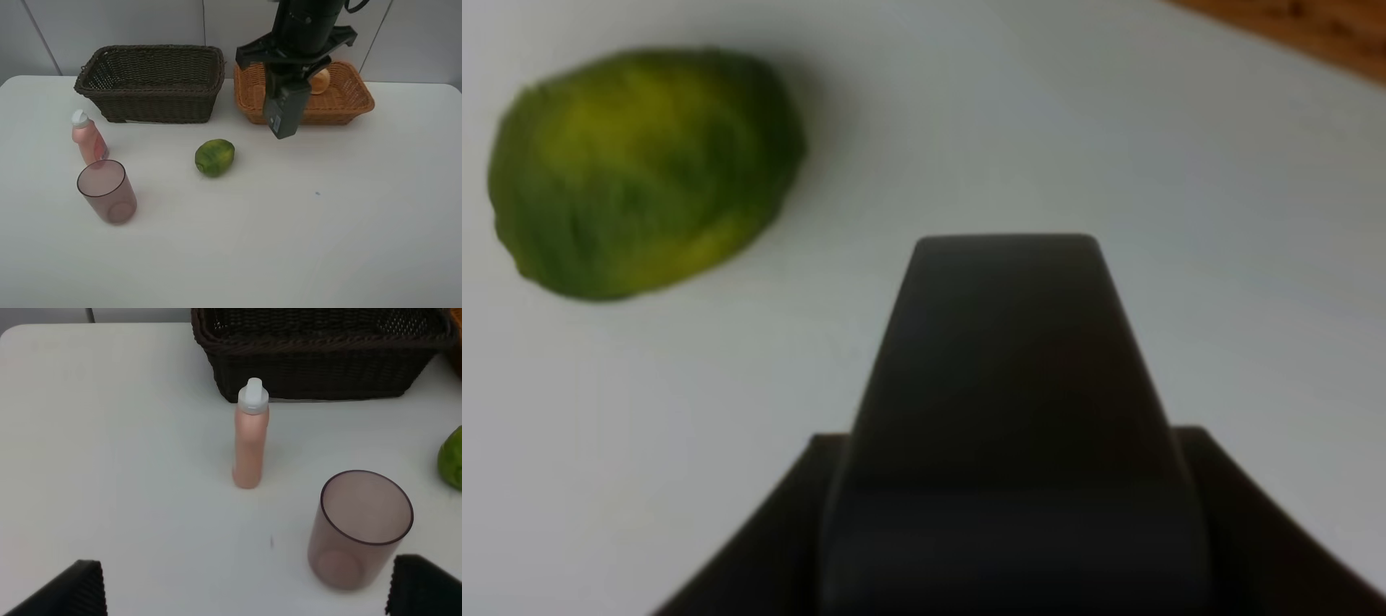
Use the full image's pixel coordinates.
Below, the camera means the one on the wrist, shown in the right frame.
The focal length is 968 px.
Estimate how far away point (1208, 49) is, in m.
0.291
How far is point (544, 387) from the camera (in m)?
0.302
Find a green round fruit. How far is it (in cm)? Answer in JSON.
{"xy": [643, 173], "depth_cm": 23.8}
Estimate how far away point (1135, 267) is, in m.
0.300
